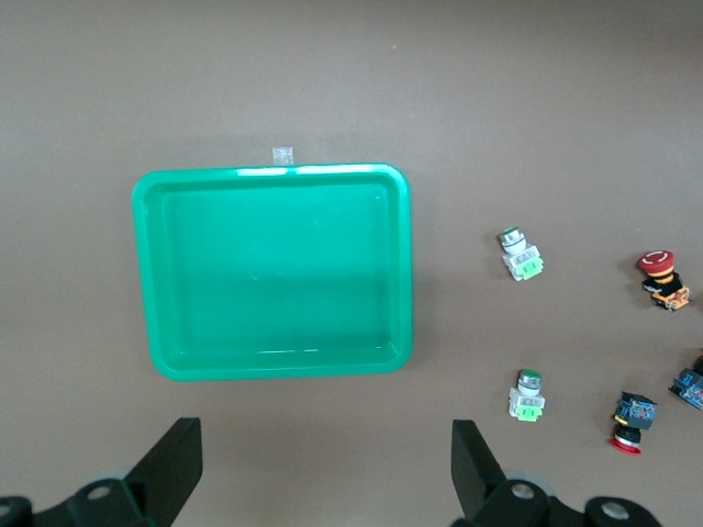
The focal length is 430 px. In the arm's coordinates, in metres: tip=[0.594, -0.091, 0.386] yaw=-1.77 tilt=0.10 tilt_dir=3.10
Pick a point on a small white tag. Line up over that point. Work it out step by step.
Small white tag: pixel (282, 154)
Spot straight below the gripper: (342, 259)
Error right in the picture ≈ -0.070 m
Error up in the picture ≈ 0.134 m
Picture right, in the arm's axes = (cos(yaw), sin(yaw)) = (cos(-1.77), sin(-1.77)) = (-0.198, -0.980)
Picture up, in the arm's axes = (-sin(yaw), cos(yaw)) = (0.980, -0.198)
Move = error right * picture right + error up * picture up = -0.070 * (-0.198, -0.980) + 0.134 * (0.980, -0.198) = (0.145, 0.042) m
New position = tip + move = (0.594, -0.091) + (0.145, 0.042) = (0.739, -0.049) m
Length of the move = sqrt(0.145^2 + 0.042^2) = 0.151 m
Lined up to begin with (within 0.02 m)? 0.151 >= 0.02, so no
